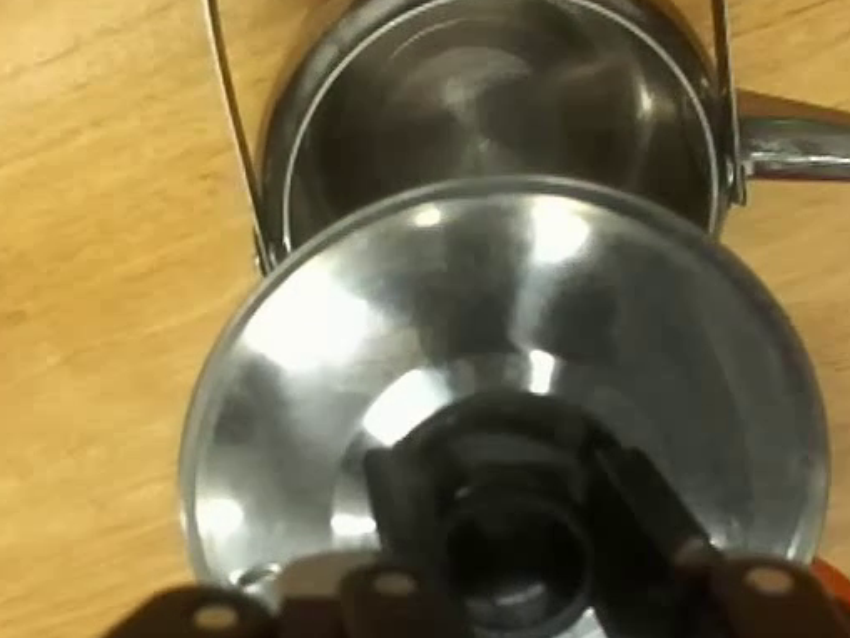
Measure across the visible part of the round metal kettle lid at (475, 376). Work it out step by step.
Physical span ≈ 8.8 cm
Edges: (196, 390), (806, 361)
Span in the image = √((806 − 196)² + (390 − 361)²) = 611 px
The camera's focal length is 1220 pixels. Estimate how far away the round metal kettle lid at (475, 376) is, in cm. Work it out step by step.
Distance = focal length × physical span / span in the image = 1220 × 8.8 / 611 = 17.6 cm
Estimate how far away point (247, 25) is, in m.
0.33
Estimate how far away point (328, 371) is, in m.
0.18
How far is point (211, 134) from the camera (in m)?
0.34
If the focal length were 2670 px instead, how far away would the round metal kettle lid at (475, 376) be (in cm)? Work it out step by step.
Distance = focal length × physical span / span in the image = 2670 × 8.8 / 611 = 38.5 cm
